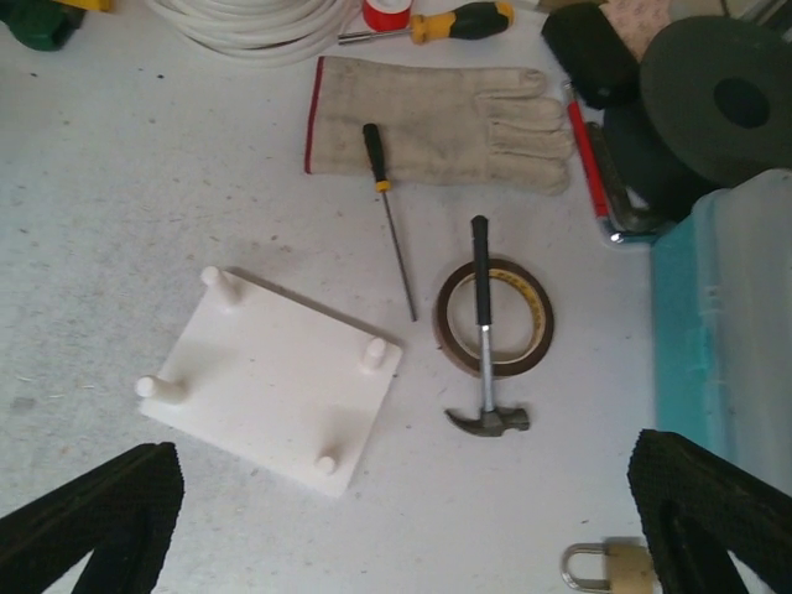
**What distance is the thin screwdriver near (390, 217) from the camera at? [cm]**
That's 41.0 cm.

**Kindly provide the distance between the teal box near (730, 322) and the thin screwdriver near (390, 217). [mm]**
265 mm

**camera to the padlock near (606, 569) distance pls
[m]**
I'd estimate 0.354 m.

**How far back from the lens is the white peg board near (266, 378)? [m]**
0.360 m or so.

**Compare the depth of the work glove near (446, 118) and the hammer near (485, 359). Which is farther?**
It would be the work glove.

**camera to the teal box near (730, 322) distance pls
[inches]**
13.1 in from the camera.

